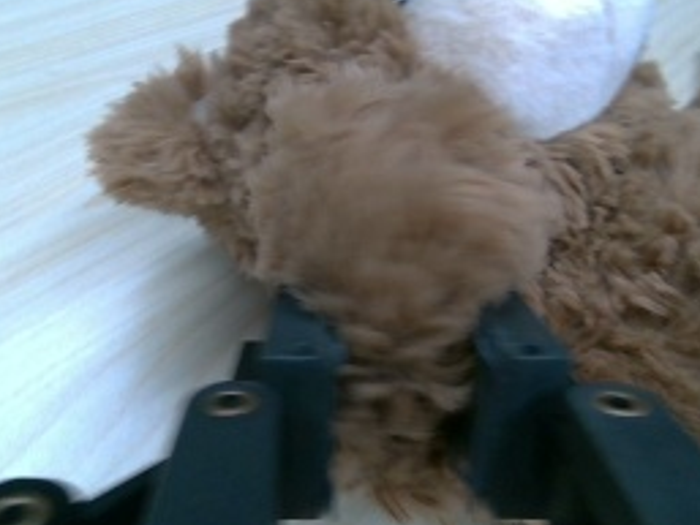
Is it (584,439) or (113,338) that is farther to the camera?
(113,338)

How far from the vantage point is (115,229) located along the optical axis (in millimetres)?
211

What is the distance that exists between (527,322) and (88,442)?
0.443 feet

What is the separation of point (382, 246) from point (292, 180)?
2.0 cm

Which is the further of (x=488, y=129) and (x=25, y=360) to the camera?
(x=25, y=360)

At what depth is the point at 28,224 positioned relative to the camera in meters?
0.206

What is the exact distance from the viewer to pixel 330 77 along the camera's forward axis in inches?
4.59

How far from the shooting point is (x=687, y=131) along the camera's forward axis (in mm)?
119

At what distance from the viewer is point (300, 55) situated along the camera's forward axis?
127 mm

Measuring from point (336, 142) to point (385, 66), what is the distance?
0.030 meters

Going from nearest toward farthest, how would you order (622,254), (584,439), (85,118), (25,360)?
(584,439)
(622,254)
(25,360)
(85,118)

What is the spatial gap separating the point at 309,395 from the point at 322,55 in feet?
0.250

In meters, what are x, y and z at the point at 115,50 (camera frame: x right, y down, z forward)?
(-0.107, -0.097, 0.269)

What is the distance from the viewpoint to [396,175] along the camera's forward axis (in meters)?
0.092

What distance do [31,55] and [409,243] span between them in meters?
0.241

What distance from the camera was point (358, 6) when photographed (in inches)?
4.87

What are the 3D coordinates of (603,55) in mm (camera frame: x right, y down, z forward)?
(50, -41, 120)

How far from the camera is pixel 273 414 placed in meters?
0.069

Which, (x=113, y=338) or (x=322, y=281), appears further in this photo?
(x=113, y=338)

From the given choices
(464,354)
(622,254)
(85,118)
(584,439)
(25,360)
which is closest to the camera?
(584,439)

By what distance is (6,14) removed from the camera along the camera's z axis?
0.893 ft

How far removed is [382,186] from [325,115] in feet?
0.064

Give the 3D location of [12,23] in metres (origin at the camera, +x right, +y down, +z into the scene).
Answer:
(-0.154, -0.110, 0.269)
